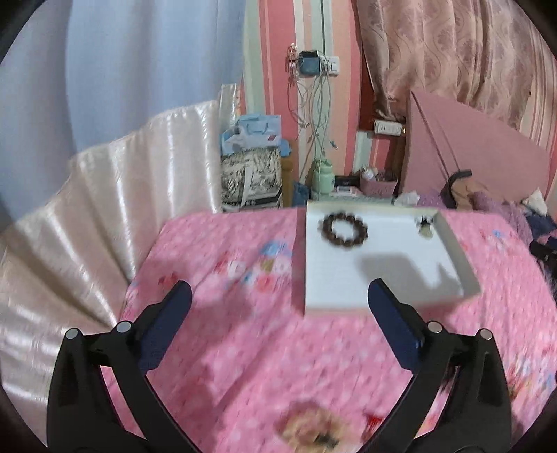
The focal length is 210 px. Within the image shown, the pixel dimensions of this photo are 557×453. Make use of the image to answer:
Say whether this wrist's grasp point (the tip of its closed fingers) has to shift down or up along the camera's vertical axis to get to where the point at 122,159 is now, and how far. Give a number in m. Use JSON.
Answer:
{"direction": "up", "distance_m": 0.138}

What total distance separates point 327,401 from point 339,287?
0.182 m

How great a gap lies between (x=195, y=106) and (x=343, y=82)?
725 millimetres

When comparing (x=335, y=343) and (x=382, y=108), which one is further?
(x=382, y=108)

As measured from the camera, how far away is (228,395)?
0.648 ft

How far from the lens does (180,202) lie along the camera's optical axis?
0.497m

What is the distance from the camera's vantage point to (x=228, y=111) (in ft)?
2.951

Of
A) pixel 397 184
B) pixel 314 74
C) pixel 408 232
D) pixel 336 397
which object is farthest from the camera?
pixel 397 184

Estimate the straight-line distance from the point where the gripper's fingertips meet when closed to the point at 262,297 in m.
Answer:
0.200

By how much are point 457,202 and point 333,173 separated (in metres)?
0.692

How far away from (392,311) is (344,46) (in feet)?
3.391

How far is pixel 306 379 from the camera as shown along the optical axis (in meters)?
0.219

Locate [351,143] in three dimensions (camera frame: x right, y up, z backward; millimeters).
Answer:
(367, 397, -986)

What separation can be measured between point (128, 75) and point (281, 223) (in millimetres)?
408

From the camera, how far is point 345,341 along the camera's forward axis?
0.257m

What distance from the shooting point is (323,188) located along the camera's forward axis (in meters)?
1.047

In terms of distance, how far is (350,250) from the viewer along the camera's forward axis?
383mm

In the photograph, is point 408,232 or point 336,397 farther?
point 408,232

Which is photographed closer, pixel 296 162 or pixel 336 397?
pixel 336 397

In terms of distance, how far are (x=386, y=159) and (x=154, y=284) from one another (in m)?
1.156

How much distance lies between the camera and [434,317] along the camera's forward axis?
25.8 centimetres

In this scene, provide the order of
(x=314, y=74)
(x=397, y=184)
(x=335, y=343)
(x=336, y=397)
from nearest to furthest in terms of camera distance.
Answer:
1. (x=336, y=397)
2. (x=335, y=343)
3. (x=314, y=74)
4. (x=397, y=184)

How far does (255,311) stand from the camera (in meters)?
0.296

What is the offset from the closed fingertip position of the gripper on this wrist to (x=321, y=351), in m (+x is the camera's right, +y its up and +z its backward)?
(0.058, -0.138, -0.118)

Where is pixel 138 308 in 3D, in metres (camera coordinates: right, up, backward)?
(-0.236, -0.145, -0.287)

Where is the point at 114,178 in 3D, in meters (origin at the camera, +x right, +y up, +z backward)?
(-0.266, 0.071, -0.271)

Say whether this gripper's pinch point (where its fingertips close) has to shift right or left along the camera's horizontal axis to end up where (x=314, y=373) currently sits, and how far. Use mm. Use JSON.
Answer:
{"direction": "right", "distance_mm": 46}
